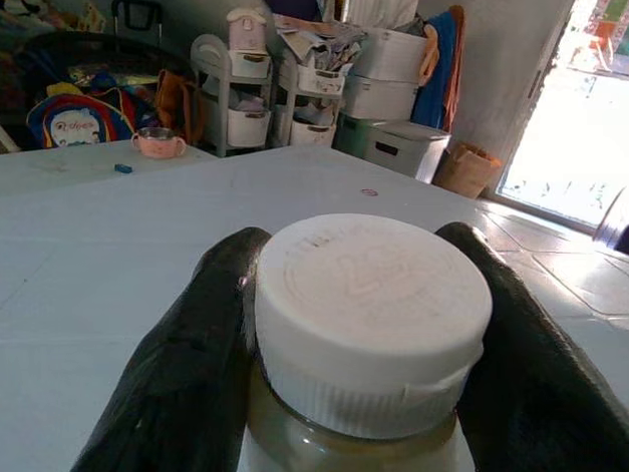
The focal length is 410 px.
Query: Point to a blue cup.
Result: There isn't a blue cup in this view.
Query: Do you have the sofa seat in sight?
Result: no
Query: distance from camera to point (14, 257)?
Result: 296 millimeters or so.
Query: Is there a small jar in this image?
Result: yes
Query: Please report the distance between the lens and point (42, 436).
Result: Roughly 187 millimeters from the viewpoint.
